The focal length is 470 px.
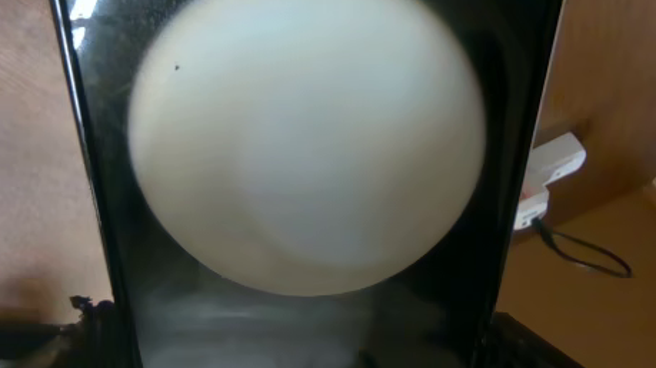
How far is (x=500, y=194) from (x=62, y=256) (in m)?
0.35

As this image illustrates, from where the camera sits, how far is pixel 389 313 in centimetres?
8.9

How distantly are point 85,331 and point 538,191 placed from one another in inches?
17.89

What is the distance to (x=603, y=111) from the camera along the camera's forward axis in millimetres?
471

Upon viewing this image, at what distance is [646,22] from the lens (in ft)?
1.17

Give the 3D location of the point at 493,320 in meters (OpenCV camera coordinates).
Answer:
(0.032, 0.027, 0.092)

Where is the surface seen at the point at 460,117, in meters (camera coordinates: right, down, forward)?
(0.021, -0.011, 0.074)

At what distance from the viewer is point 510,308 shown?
0.82 meters

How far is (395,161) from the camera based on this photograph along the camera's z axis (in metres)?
0.07

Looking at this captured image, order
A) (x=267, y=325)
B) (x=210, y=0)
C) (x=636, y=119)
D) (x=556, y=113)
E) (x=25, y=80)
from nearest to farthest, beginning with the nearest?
(x=210, y=0) → (x=267, y=325) → (x=25, y=80) → (x=556, y=113) → (x=636, y=119)

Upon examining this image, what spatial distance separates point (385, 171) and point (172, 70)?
3.6cm

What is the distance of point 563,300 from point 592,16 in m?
0.62

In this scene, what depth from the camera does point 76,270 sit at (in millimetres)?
366

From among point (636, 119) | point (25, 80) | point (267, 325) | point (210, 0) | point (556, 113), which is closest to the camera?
point (210, 0)

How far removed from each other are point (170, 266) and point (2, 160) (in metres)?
0.21

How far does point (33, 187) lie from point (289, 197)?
0.25 meters

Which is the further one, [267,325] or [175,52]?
[267,325]

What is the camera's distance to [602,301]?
0.79 m

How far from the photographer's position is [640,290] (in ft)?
2.54

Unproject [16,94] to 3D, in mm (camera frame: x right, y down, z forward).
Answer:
(-144, -41, 208)

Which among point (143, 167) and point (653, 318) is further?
point (653, 318)

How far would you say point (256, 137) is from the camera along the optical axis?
0.235 feet
